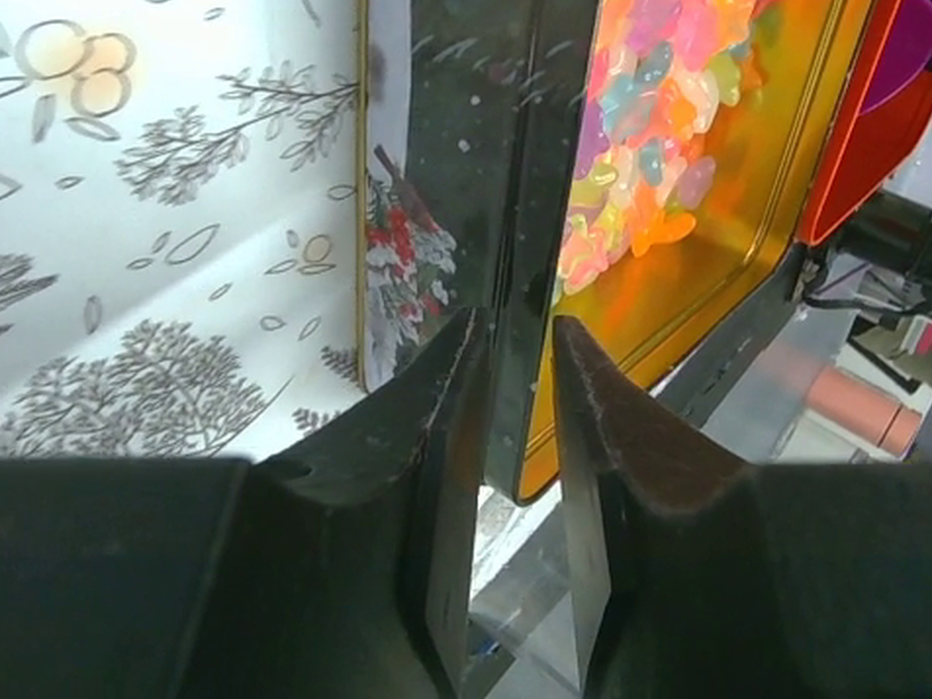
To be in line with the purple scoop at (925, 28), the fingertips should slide 17.1 cm to the right.
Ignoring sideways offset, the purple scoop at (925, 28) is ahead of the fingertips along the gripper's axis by 19.6 cm.
